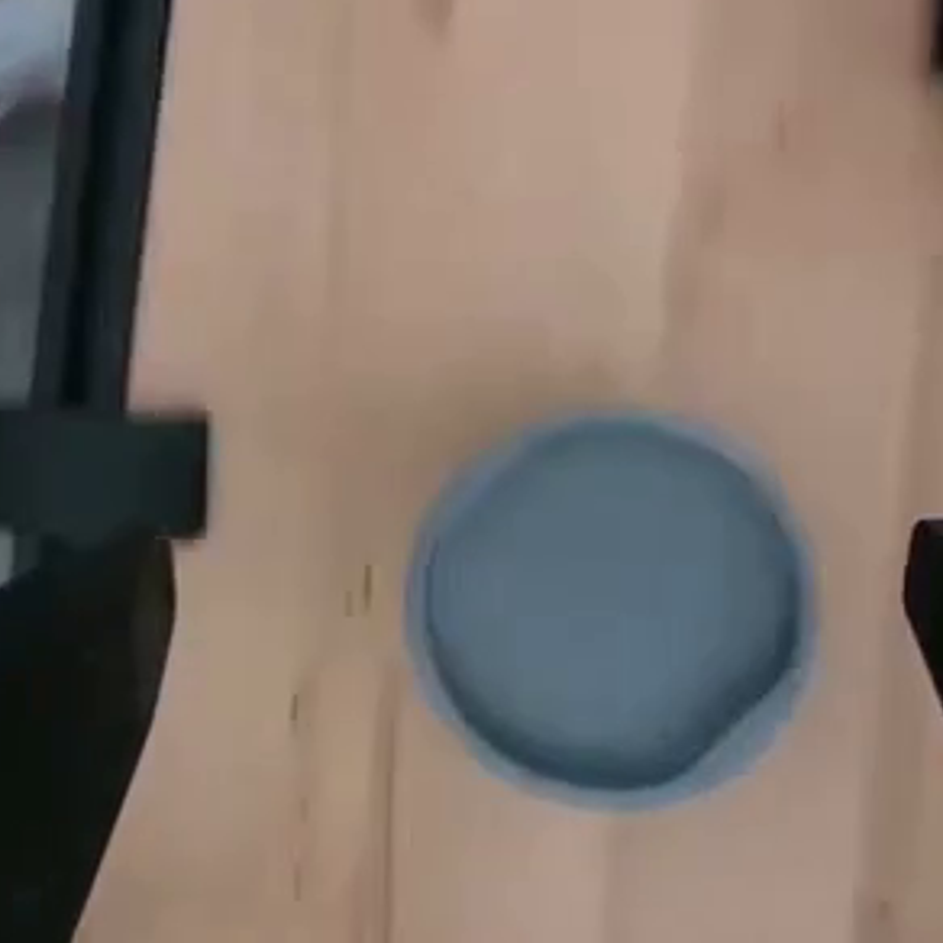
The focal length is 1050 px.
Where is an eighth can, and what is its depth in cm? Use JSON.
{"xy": [611, 595], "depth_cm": 17.0}
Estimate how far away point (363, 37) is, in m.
0.202
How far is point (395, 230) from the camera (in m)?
0.200
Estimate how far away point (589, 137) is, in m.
0.197
